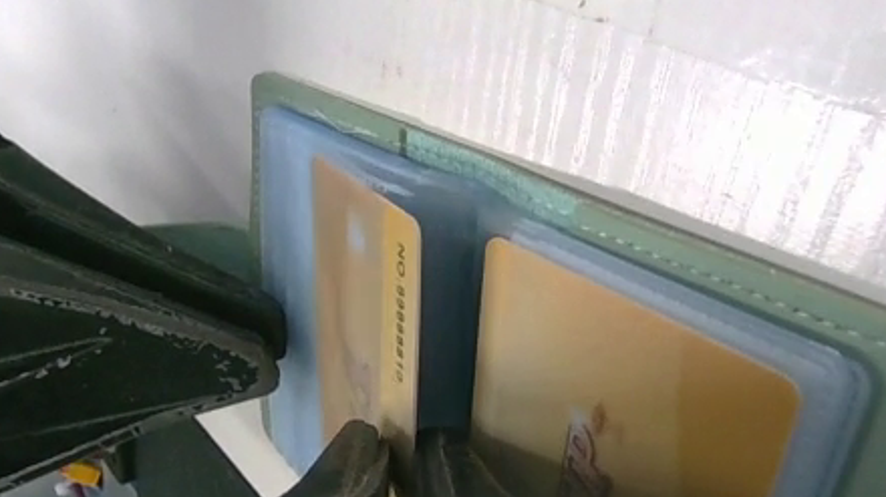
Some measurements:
finger-to-card at (637, 435) gap (cm): 4.9
